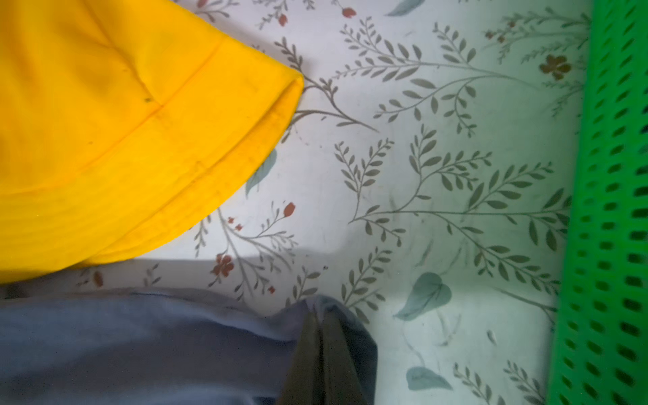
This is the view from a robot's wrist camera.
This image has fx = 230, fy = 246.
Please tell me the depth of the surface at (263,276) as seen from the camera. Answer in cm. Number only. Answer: 13.5
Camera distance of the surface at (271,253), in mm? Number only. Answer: 136
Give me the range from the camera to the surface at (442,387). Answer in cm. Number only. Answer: 11.9
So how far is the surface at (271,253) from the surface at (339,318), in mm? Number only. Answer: 51
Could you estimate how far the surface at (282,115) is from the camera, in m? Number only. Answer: 0.138
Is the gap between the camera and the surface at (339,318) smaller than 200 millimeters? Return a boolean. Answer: True
